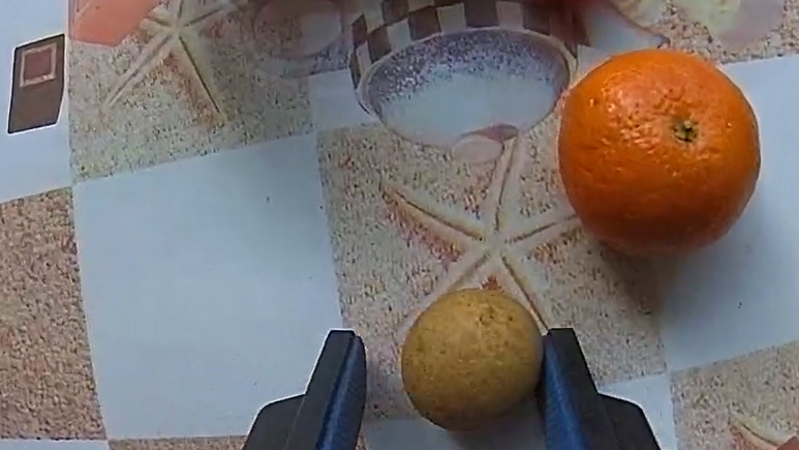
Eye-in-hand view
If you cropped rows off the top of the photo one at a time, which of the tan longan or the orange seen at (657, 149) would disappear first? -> the orange
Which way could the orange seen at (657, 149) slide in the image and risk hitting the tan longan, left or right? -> left
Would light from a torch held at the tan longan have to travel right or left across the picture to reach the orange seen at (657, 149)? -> right
